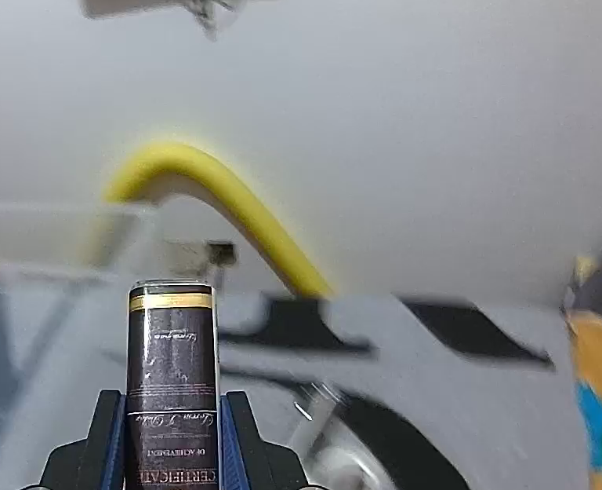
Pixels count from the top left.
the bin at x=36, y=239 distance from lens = 0.303 m
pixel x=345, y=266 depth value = 1.210 m
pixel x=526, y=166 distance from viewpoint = 1.053 m
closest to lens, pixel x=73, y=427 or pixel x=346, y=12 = pixel x=73, y=427
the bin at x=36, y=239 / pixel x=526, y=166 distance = 1.061 m
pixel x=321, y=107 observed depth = 1.006 m
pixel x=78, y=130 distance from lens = 1.027 m
